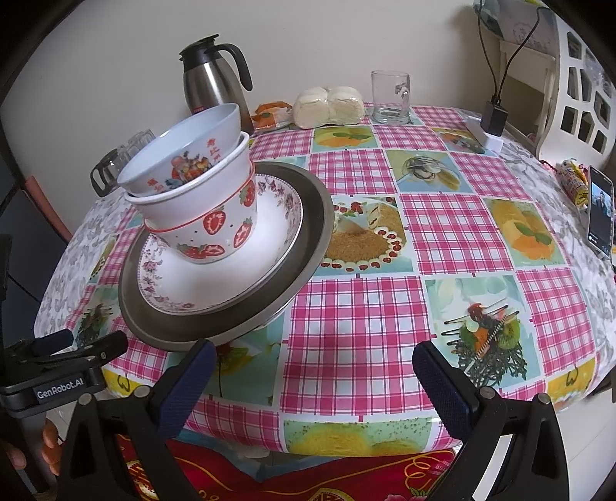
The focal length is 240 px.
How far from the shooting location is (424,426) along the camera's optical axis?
137 millimetres

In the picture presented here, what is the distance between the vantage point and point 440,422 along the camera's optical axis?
13.5 cm

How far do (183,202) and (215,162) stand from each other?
0.113 ft

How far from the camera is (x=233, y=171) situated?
0.15 m

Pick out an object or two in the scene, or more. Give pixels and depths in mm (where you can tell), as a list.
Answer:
- grey metal plate [318,216]: 193 mm
- glass mug [390,98]
- tilted red-printed bowl [185,147]: 113 mm
- floral-rimmed white plate [239,278]: 198 mm
- plain white bowl [193,200]: 141 mm
- strawberry bowl [216,235]: 176 mm

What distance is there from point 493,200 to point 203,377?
0.38m

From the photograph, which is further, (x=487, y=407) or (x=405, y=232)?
(x=405, y=232)

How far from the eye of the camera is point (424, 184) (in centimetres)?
28.7

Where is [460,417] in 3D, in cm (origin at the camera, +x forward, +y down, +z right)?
(6.0, 5.2, 5.2)

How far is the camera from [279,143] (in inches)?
16.11

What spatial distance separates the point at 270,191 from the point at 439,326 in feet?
0.72

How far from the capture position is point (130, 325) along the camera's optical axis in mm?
156

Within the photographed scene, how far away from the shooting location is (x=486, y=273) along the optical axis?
0.656 feet

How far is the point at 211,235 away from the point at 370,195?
202 mm

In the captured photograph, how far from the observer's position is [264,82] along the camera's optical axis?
0.48 metres

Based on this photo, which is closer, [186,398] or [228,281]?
[186,398]

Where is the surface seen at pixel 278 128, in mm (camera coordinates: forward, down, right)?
(457, -319, -76)

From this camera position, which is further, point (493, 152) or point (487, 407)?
point (493, 152)
